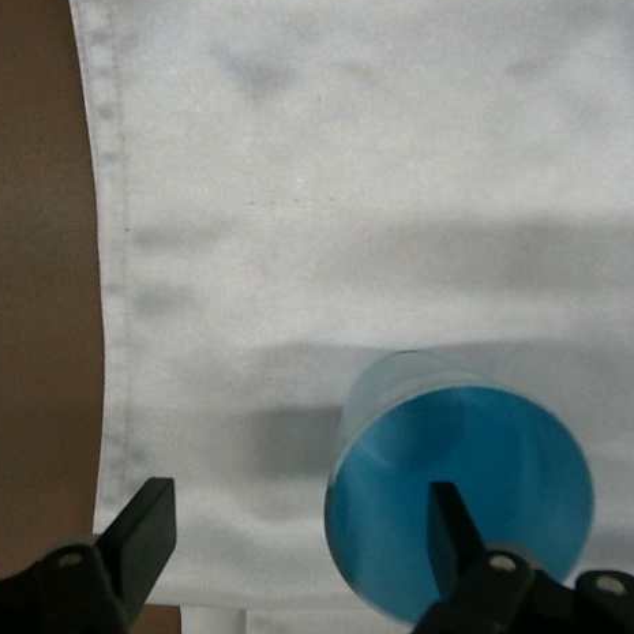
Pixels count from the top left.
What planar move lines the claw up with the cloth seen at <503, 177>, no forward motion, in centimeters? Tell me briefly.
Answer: It needs 7.9 cm to the right and 11.3 cm up.
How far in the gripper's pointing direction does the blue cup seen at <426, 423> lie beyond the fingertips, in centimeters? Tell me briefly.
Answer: Roughly 6.3 cm ahead of the tips.
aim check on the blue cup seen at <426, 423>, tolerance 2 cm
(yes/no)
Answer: no
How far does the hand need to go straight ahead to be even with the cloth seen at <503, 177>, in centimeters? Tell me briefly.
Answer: 6.1 cm more.
